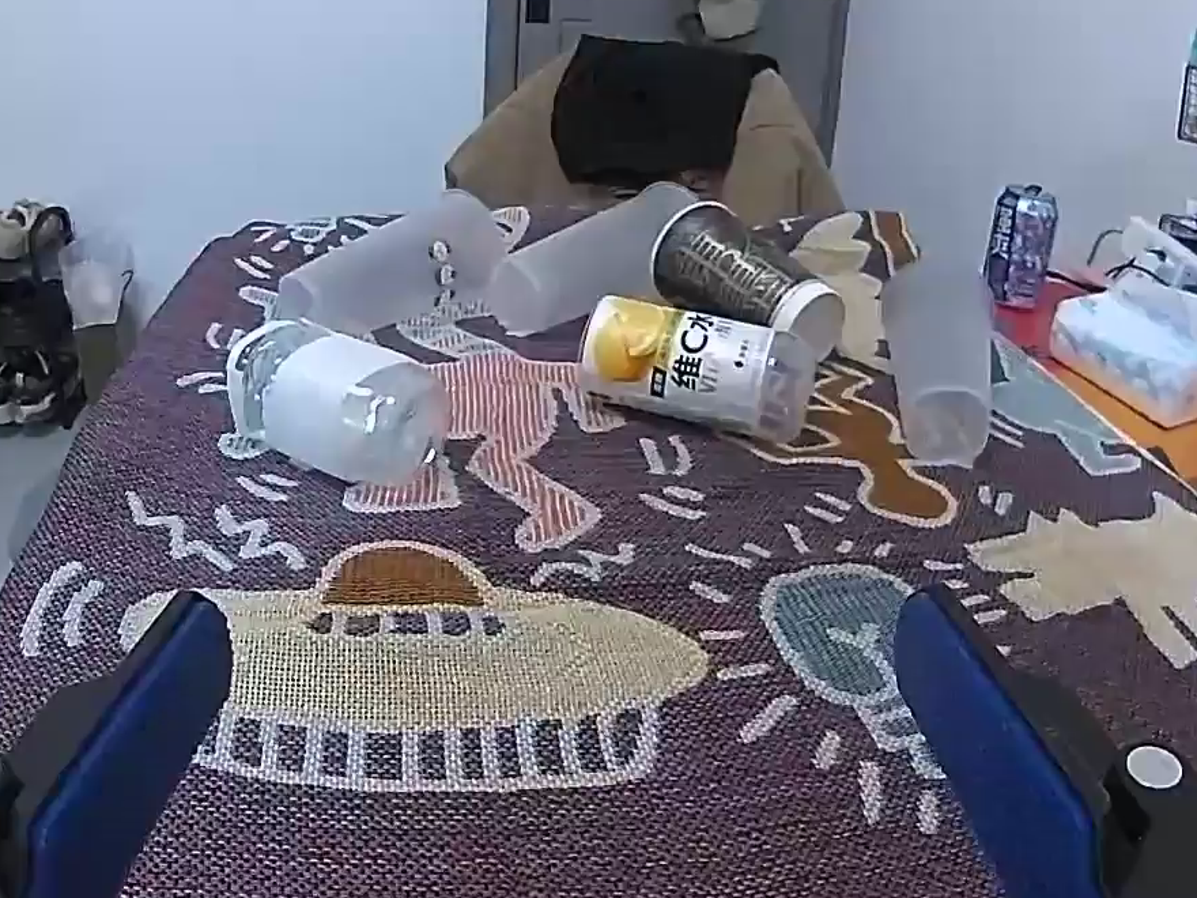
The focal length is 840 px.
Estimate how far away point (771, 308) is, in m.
0.554
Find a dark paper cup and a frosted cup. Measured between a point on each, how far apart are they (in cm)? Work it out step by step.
Dark paper cup: at (713, 267), depth: about 59.3 cm
Frosted cup: at (434, 253), depth: about 59.2 cm
Offset in the image plane: about 20.0 cm
Depth offset = 59.3 - 59.2 = 0.1 cm
Total distance = sqrt(offset in the image plane^2 + depth offset^2) = sqrt(20.0^2 + 0.1^2) = 20.0 cm
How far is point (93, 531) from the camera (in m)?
0.341
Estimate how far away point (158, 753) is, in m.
0.084
